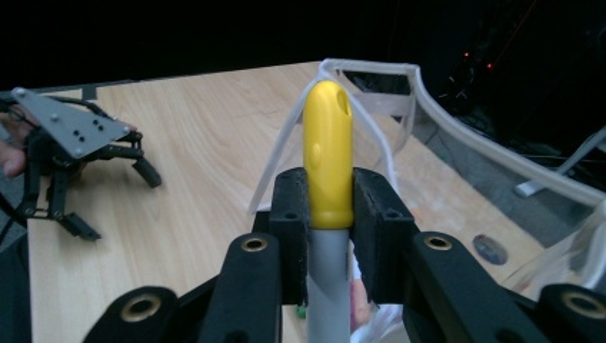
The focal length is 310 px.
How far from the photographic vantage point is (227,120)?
1.758ft

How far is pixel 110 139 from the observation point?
0.340 m

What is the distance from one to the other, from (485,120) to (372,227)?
2.226 m

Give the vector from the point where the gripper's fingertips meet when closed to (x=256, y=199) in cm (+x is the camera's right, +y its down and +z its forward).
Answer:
(-6.6, 2.8, 27.4)

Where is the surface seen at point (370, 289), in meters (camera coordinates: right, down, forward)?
(0.018, 0.031, 0.080)

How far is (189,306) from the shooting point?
0.062m

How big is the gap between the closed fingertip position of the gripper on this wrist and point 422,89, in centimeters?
24.1

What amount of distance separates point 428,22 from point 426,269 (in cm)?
169.9

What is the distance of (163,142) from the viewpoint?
1.554ft

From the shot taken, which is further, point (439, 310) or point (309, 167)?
point (309, 167)

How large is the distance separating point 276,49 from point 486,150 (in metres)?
1.343

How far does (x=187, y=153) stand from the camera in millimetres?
465

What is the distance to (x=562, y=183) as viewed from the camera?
0.729 ft

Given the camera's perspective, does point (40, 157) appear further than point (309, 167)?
Yes

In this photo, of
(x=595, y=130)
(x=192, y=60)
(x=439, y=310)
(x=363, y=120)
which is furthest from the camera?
(x=595, y=130)

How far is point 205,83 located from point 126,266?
38.6 centimetres

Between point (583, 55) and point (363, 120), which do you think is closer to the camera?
point (363, 120)

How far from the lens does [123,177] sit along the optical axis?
413 mm

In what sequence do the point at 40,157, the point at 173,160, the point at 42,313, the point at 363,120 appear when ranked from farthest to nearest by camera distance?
1. the point at 173,160
2. the point at 40,157
3. the point at 42,313
4. the point at 363,120

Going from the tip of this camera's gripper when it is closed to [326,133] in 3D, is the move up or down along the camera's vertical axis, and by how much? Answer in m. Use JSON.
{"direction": "up", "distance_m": 0.019}

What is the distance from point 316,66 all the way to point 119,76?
0.849 metres

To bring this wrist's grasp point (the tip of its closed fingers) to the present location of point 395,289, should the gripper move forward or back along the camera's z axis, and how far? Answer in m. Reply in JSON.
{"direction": "back", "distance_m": 0.034}

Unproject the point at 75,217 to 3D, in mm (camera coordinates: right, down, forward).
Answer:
(-237, 48, 321)

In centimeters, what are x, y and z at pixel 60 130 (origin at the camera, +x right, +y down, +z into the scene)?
(-23.2, -3.9, 29.5)

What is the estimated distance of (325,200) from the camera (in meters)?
0.103

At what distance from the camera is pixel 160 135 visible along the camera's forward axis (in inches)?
18.99

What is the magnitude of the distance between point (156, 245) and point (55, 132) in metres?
0.153
